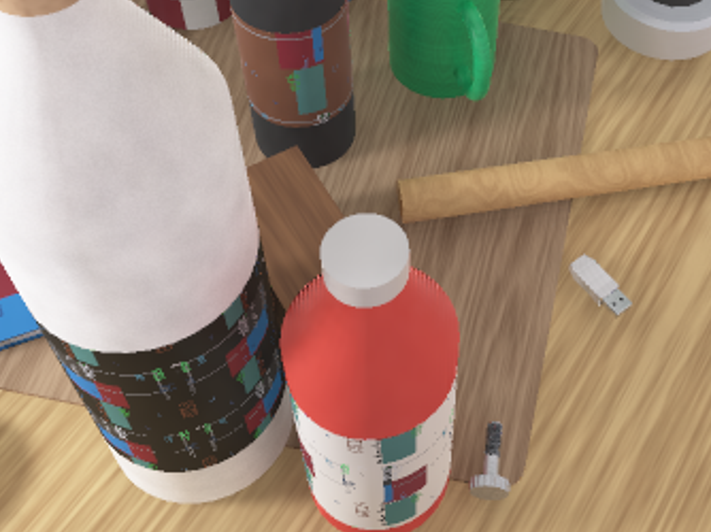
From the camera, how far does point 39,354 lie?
58.1cm

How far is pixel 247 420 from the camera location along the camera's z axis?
48.6cm

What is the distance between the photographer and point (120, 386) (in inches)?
16.80

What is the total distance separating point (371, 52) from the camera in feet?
2.235

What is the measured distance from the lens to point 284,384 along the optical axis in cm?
51.3

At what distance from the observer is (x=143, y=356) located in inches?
15.97

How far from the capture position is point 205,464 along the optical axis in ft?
1.634

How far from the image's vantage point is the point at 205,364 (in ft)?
1.399

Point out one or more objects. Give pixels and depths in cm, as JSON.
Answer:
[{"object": "mug", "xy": [443, 7], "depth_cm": 59.0}]
